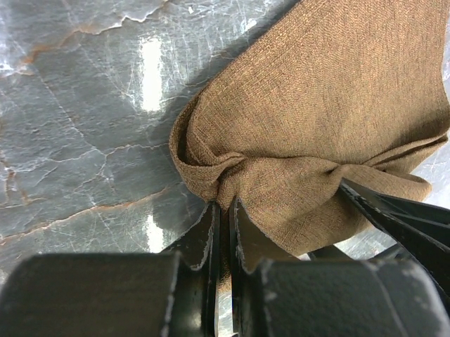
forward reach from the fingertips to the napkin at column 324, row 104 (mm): 54
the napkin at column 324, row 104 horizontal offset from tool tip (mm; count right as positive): +59
